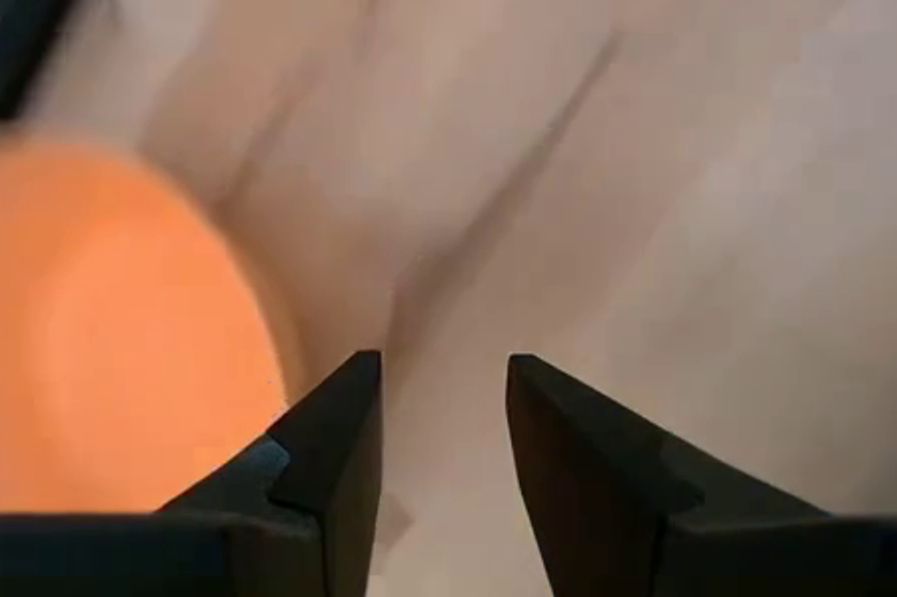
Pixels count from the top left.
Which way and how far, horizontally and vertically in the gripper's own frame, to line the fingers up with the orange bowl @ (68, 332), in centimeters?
left 14.1 centimeters; down 5.7 centimeters
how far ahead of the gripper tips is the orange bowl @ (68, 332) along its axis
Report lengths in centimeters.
about 14.0 centimeters
